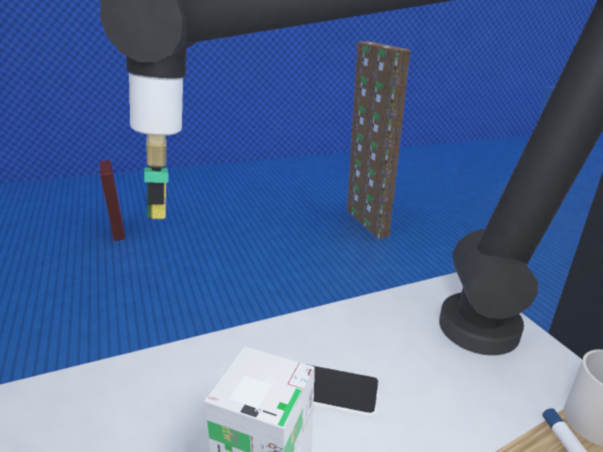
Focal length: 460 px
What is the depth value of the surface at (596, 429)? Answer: 570 mm
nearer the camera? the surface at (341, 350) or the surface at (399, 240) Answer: the surface at (341, 350)
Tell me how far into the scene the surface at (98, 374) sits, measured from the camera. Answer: 676 mm
